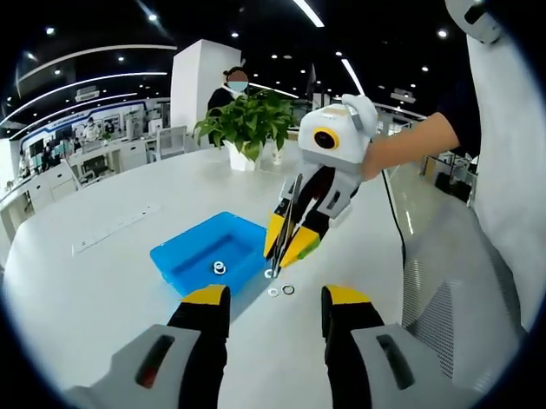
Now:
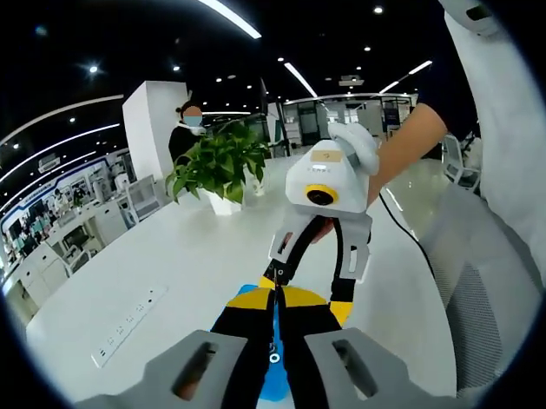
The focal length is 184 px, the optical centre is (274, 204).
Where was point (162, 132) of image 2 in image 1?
[206, 90]
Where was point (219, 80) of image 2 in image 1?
[274, 56]
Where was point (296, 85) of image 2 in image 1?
[348, 83]
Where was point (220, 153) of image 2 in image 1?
[249, 112]
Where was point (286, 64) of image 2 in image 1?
[343, 60]
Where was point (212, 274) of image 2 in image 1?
[205, 207]
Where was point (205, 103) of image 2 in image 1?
[255, 75]
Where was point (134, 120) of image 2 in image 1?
[182, 73]
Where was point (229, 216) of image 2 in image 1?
[242, 172]
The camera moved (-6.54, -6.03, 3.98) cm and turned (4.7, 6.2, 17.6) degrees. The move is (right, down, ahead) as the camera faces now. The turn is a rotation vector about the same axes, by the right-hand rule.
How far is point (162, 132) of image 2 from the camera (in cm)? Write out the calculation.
Match in image 1: (206, 90)
Lens distortion: too large to triangulate
Estimated depth ≈ 260.9 cm
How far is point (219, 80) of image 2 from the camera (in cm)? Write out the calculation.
Match in image 1: (274, 56)
Lens distortion: too large to triangulate
Estimated depth ≈ 351.7 cm
